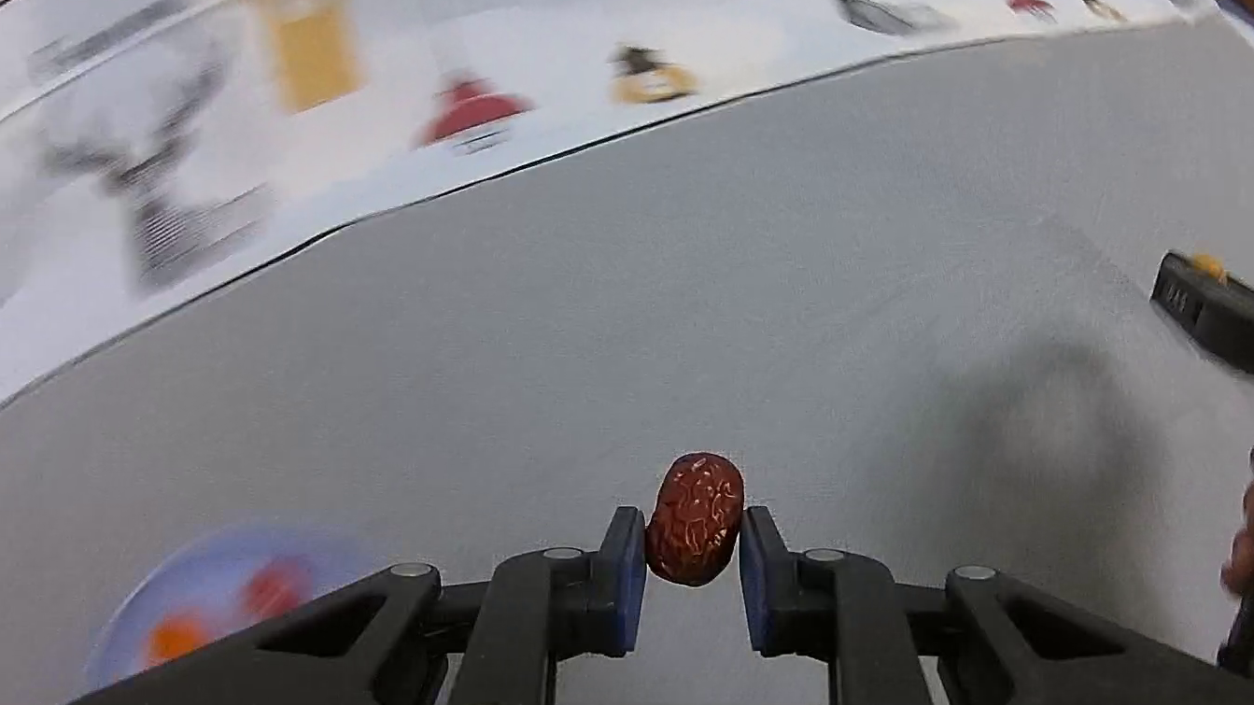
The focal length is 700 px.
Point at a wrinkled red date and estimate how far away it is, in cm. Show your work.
Location: (693, 519)
Endpoints: (676, 584), (715, 454)
Size in pixels = sqrt((715 - 676)**2 + (584 - 454)**2) = 136 px
Real size ~ 2.7 cm
Depth = focal length * real size / size in pixels = 700 * 2.7 / 136 = 13.9 cm
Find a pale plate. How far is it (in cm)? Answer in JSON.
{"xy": [223, 594], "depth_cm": 23.7}
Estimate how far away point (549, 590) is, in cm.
8.9
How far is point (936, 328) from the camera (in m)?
0.356
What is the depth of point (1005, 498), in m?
0.293
